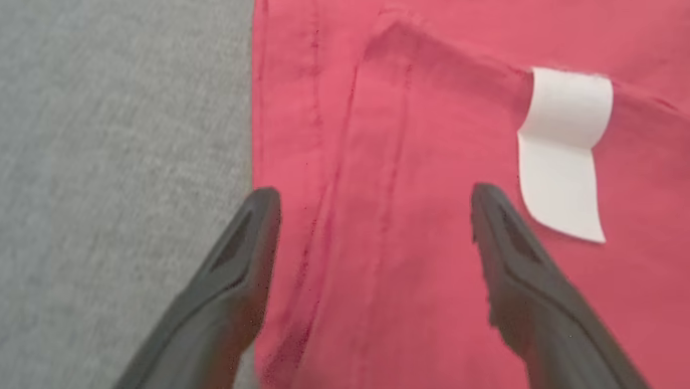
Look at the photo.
What's the distance from my viewpoint to the spot at [588, 159]?
=> ~15.4 cm.
The spot at [548, 306] and the spot at [529, 0]: distance?
=> ~16.5 cm.
I'd like the distance from the camera to the spot at [670, 372].
=> ~12.5 cm.
Which object, the spot at [548, 306] or the spot at [529, 0], has more distance to the camera?
=> The spot at [529, 0].
Which is more close to camera, the spot at [195, 250] or the spot at [591, 200]?
=> The spot at [195, 250].
